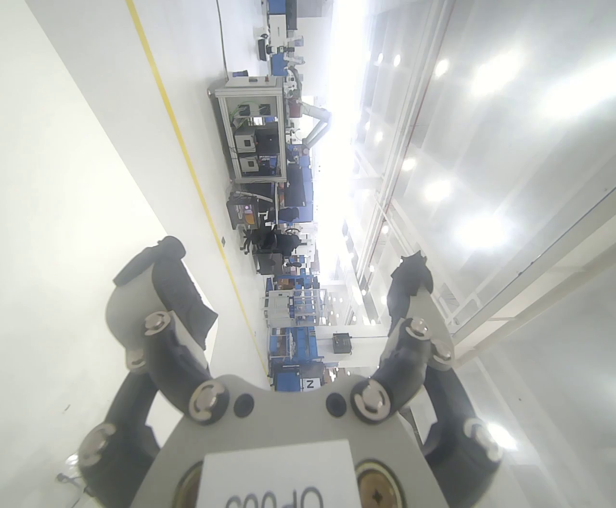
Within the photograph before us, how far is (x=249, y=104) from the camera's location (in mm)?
2783

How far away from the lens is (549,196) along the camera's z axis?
8.759ft

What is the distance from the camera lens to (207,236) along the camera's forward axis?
2.499m

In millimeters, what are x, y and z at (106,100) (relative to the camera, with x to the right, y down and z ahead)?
(-1099, -881, 1242)

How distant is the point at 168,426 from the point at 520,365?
18.162ft

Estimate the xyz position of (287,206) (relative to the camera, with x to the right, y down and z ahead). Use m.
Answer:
(-0.146, -0.764, 3.562)

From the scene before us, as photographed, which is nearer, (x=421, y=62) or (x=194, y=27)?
(x=194, y=27)

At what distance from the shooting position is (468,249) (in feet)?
12.818

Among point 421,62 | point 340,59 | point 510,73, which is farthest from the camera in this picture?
point 340,59

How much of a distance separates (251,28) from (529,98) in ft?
16.104

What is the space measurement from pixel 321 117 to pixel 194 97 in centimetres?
184.7

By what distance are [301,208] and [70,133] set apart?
3.786 metres

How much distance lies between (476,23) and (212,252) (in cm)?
499.1

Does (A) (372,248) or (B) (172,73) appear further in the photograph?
(A) (372,248)

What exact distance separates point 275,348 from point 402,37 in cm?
766.6

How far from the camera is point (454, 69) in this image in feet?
11.672

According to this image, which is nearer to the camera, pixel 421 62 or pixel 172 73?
pixel 172 73

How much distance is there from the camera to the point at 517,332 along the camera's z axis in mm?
3795

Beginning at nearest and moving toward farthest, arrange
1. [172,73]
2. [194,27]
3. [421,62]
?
[172,73] < [194,27] < [421,62]

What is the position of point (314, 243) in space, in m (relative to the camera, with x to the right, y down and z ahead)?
(0.516, -0.244, 5.907)

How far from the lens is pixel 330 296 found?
657.4 cm

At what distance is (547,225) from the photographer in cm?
274.8

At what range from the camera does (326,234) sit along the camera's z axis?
237.15 inches
